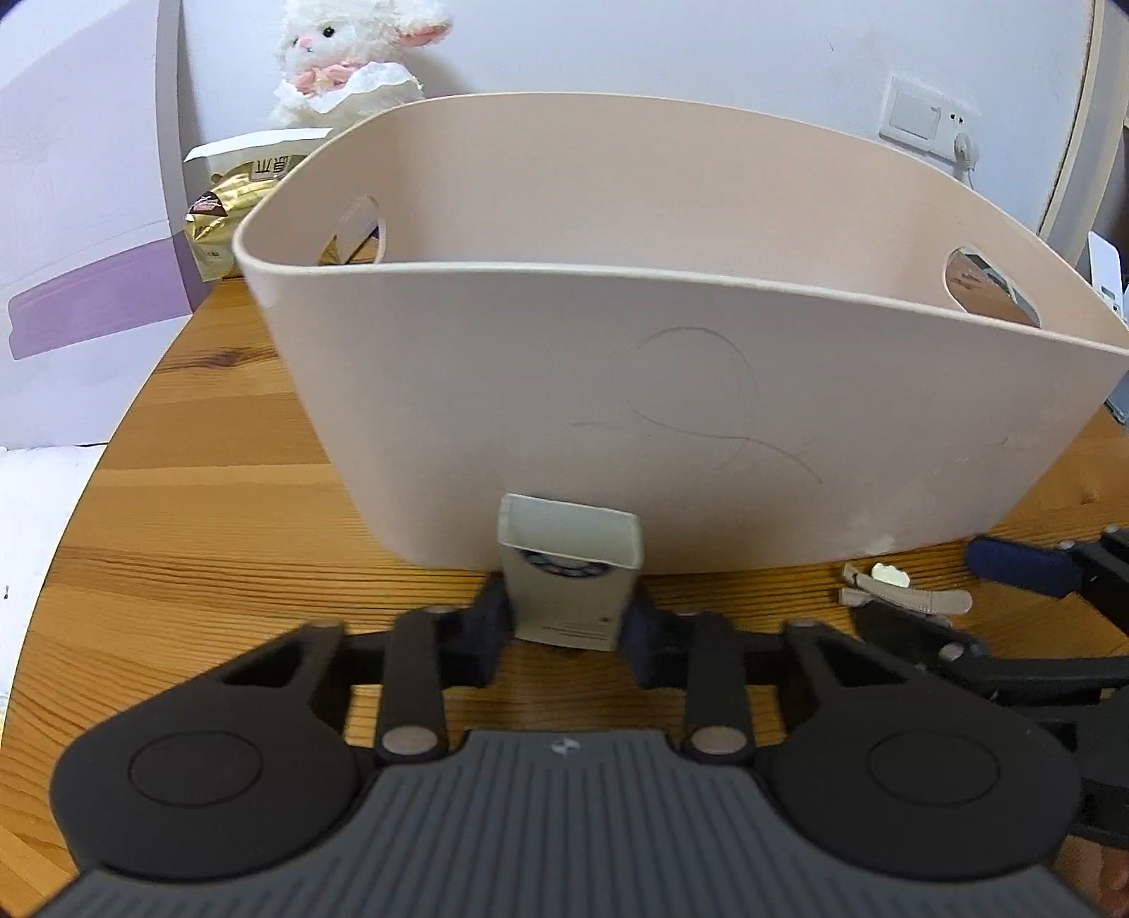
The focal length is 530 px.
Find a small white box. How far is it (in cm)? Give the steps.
Pixel: (570, 559)
Edge pixels: (502, 564), (633, 584)
Size in the image = sqrt((633 - 502)^2 + (584 - 564)^2) = 133 px
Real size ≈ 3.1 cm
Distance from the camera = focal length * real size / size in the image = 530 * 3.1 / 133 = 12.4 cm
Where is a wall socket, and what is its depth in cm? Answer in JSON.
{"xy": [923, 119], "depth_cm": 44.1}
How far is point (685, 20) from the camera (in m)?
0.39
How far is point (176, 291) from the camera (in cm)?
43.2
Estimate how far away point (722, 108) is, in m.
0.22
